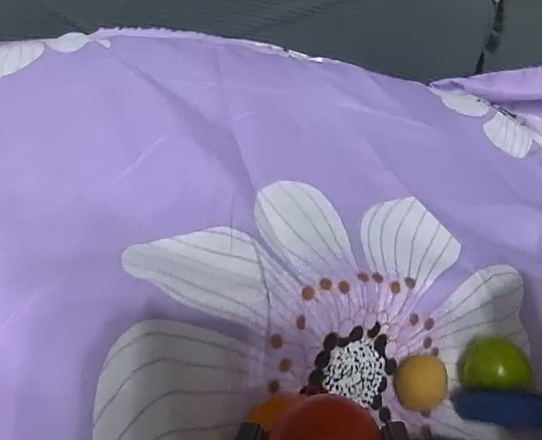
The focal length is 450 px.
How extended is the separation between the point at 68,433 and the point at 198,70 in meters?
0.314

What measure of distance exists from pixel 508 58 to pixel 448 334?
1.712 feet

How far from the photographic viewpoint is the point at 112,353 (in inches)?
5.79

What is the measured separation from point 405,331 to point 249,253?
83mm

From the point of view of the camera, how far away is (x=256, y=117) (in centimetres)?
33.2

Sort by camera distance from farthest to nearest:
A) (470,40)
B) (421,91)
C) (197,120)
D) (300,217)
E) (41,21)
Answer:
1. (470,40)
2. (421,91)
3. (41,21)
4. (197,120)
5. (300,217)

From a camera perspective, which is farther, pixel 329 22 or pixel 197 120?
pixel 329 22

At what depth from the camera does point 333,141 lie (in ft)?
1.077

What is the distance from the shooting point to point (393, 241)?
0.780 feet

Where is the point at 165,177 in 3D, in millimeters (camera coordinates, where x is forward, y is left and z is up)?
(251, 60, 26)

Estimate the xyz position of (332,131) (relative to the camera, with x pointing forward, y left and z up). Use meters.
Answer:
(0.340, -0.045, 0.069)

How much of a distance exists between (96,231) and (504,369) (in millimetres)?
214

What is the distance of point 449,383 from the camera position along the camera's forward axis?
0.201 metres

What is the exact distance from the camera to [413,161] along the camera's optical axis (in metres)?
0.350

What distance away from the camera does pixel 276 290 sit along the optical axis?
0.604 feet

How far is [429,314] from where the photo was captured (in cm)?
20.8

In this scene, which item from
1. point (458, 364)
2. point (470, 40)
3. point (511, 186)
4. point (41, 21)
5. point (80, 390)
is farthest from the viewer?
point (470, 40)

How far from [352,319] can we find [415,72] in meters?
0.462

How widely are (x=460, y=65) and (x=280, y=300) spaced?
524mm

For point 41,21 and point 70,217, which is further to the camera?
point 41,21

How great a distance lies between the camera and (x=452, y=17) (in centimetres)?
52.2

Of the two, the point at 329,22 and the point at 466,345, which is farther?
the point at 329,22

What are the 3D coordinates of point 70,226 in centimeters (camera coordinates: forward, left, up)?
(21.4, 10.2, 0.1)
